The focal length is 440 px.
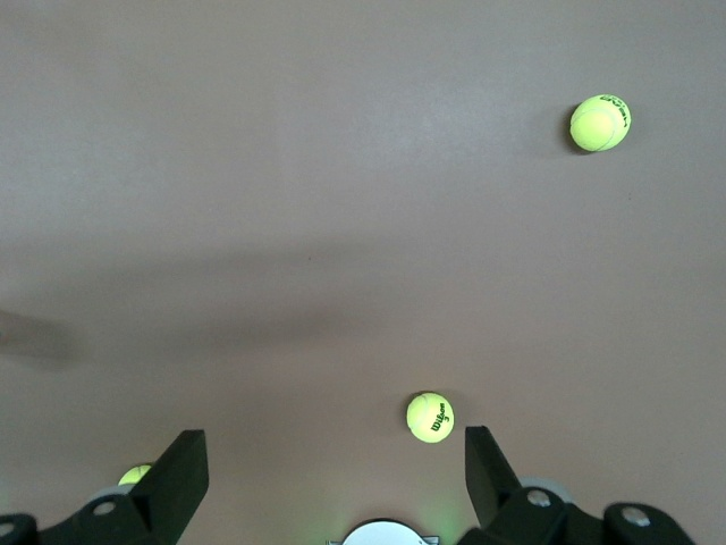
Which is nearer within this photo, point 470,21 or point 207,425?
point 470,21

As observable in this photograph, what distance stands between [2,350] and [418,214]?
2.185 ft

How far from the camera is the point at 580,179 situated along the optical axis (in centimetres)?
59.6

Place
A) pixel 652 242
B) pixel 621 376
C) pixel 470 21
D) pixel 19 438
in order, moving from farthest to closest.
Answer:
pixel 19 438
pixel 621 376
pixel 652 242
pixel 470 21

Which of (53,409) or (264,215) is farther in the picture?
(53,409)

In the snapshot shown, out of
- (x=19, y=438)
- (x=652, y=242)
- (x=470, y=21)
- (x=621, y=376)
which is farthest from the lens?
(x=19, y=438)

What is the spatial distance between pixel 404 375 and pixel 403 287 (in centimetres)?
13.7

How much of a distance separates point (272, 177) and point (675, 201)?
1.823 ft

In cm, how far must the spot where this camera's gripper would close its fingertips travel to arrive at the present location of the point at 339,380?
51.8

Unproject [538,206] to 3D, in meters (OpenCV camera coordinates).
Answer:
(0.239, -0.094, 0.605)

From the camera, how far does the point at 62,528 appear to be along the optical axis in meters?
0.104

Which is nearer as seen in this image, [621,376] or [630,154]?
[630,154]

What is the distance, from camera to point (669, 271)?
621 mm

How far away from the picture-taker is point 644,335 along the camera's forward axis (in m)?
0.643

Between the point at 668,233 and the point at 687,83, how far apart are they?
0.641 feet

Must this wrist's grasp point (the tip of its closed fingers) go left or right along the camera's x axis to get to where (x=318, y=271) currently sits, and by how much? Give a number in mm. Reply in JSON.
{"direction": "left", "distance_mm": 58}

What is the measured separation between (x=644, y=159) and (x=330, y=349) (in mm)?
511

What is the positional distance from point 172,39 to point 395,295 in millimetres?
453

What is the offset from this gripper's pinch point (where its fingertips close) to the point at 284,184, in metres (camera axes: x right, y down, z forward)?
(-0.102, -0.184, 0.442)

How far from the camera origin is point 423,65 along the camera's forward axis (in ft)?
1.861

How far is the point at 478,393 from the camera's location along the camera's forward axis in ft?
2.199

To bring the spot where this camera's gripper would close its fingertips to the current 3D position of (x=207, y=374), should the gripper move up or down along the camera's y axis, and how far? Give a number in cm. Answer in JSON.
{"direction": "down", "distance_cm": 9.4}

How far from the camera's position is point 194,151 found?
0.598m

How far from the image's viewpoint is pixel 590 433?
681mm

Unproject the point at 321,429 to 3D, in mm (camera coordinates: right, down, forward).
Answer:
(-70, 245, 690)

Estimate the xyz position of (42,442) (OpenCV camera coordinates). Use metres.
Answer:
(-0.525, 0.273, 0.706)

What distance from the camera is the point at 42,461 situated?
0.715 m
